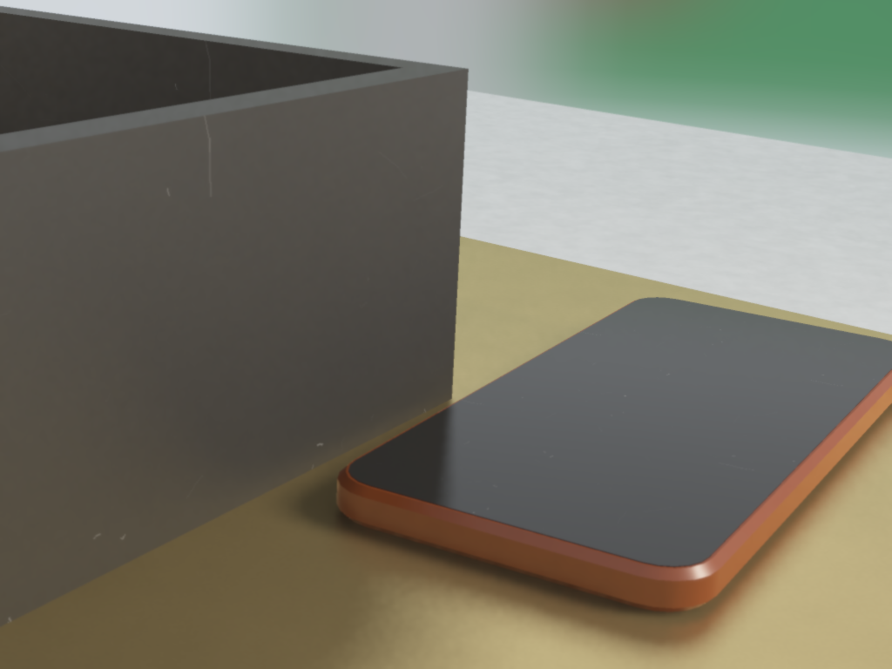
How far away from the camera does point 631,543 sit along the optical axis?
0.850ft

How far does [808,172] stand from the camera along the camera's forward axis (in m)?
4.547

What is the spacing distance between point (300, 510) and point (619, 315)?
0.130 m

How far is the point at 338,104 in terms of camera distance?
0.941 feet

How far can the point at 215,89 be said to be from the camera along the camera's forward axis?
35.0 cm

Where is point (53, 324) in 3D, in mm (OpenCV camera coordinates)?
(-61, -2, 235)

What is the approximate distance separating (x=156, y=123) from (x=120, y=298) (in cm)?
2.9

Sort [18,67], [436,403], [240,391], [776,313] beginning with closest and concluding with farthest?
[240,391] < [436,403] < [18,67] < [776,313]

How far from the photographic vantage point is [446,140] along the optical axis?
1.057ft

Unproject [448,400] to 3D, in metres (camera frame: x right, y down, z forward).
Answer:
(0.000, 0.015, 0.346)

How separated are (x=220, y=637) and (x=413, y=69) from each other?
5.27 inches

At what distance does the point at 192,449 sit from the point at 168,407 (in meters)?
0.012

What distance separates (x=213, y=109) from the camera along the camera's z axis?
0.858 ft

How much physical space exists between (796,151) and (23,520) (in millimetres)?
4817

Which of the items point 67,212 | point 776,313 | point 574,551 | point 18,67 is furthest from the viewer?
point 776,313

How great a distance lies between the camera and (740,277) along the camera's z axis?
336.5 cm

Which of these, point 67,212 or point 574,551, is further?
point 574,551

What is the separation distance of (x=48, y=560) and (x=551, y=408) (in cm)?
11.6

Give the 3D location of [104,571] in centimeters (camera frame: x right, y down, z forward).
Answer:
(-5.8, 4.0, 25.7)

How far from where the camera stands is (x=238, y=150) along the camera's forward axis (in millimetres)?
265

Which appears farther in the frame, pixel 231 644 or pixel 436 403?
pixel 436 403

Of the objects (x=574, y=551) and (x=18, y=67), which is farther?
(x=18, y=67)

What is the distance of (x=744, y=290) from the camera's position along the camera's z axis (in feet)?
10.708
